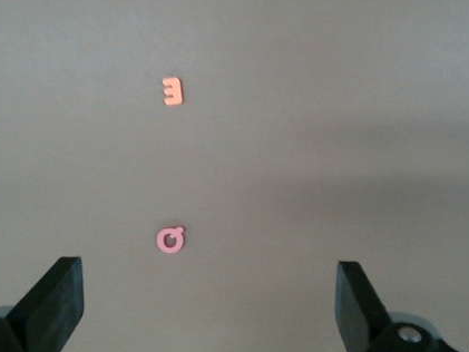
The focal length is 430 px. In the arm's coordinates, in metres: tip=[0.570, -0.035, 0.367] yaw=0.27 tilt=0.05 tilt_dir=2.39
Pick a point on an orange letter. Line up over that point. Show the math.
Orange letter: pixel (173, 85)
Where the gripper would land: (237, 154)
Offset right in the picture: about -0.076 m
Offset up in the picture: about 0.086 m
Picture right, in the arm's axes = (cos(yaw), sin(yaw)) = (cos(0.27), sin(0.27)) = (0.964, 0.267)
Picture up, in the arm's axes = (-sin(yaw), cos(yaw)) = (-0.267, 0.964)
Move = offset right * picture right + offset up * picture up = -0.076 * (0.964, 0.267) + 0.086 * (-0.267, 0.964) = (-0.096, 0.063) m
New position = tip + move = (0.570, -0.035) + (-0.096, 0.063) = (0.474, 0.028) m
Distance to move = sqrt((-0.096)^2 + 0.063^2) = 0.115 m
Already lined up (within 0.02 m)? 0.115 >= 0.02, so no
